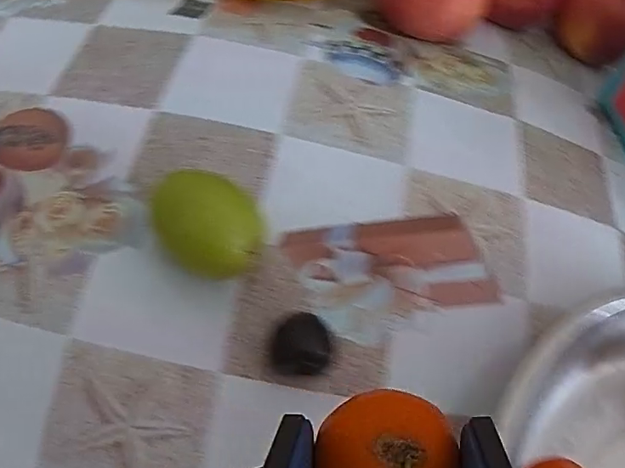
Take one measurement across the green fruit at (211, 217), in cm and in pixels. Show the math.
Actual span ~ 3.7 cm
Edge pixels: (173, 256), (241, 188)
Span in the image = sqrt((241 - 173)**2 + (256 - 188)**2) = 96 px
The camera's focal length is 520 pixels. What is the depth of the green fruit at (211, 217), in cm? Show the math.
Distance = focal length * actual span / span in the image = 520 * 3.7 / 96 = 20.0 cm
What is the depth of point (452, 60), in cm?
31.3
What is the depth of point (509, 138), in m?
0.29
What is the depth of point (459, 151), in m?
0.28
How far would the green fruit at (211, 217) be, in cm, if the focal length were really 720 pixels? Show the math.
Distance = focal length * actual span / span in the image = 720 * 3.7 / 96 = 27.8 cm
